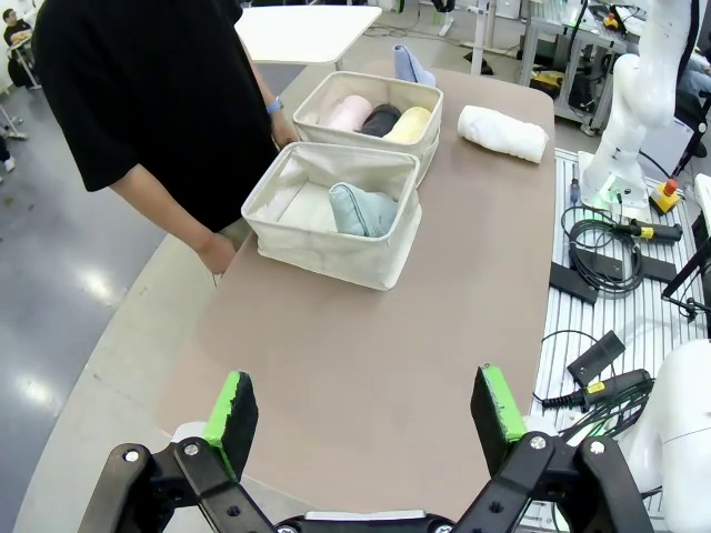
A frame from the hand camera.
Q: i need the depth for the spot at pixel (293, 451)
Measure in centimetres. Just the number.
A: 56.8
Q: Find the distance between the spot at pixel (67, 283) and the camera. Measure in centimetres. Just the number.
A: 191.6
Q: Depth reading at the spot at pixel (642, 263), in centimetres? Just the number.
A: 83.6
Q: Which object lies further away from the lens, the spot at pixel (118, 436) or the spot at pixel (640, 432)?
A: spot at pixel (118, 436)
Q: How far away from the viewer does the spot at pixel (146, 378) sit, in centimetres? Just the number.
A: 157.6
